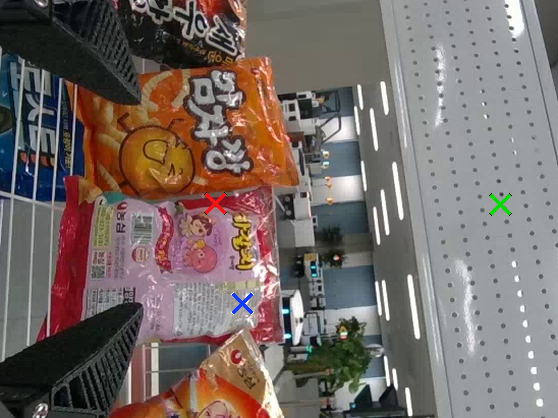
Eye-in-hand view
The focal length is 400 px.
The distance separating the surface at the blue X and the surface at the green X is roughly 30.4cm.
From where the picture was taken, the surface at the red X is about 44.8cm away.
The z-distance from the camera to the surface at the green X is 43.6cm.
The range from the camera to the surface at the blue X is 42.0cm.
